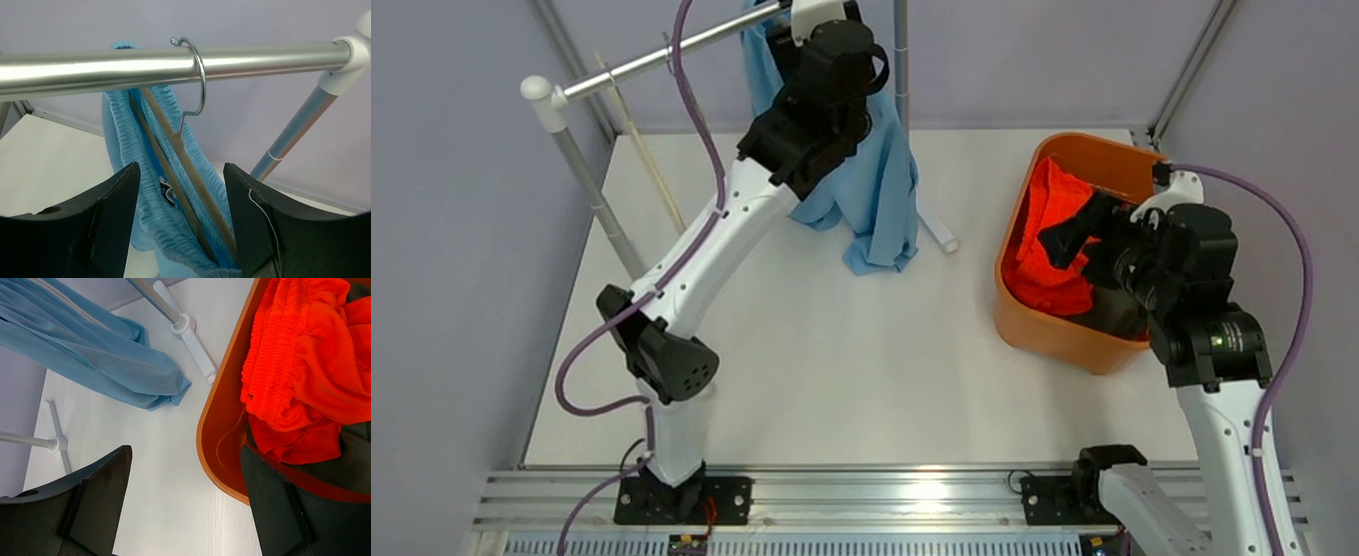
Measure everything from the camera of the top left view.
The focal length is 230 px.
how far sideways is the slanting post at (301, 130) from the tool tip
Right by 12.1 centimetres
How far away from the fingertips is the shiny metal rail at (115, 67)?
7.7 centimetres
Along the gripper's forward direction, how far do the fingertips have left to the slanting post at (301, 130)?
7.9 centimetres
